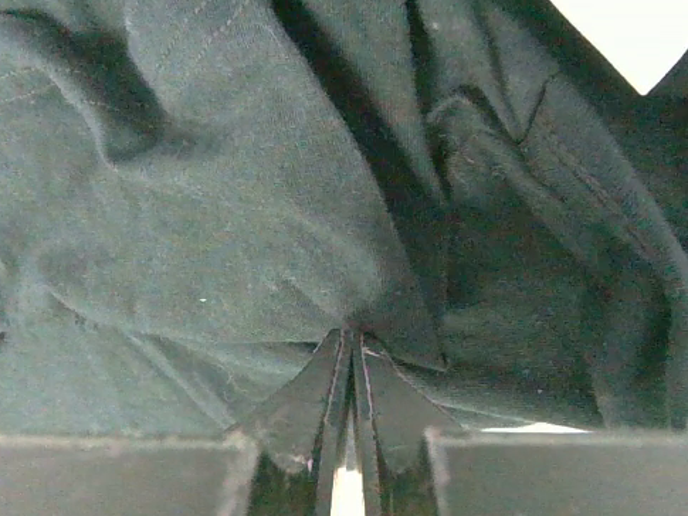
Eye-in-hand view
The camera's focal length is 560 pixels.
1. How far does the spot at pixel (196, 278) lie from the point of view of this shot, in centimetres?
About 17.2 centimetres.
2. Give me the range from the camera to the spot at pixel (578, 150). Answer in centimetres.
About 8.8 centimetres.
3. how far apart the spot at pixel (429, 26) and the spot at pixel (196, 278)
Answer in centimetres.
About 10.6 centimetres.
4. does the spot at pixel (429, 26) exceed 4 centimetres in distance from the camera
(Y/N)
Y.
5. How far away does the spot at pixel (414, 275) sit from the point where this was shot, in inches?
About 5.1 inches.
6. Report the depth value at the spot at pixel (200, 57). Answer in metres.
About 0.113 metres.
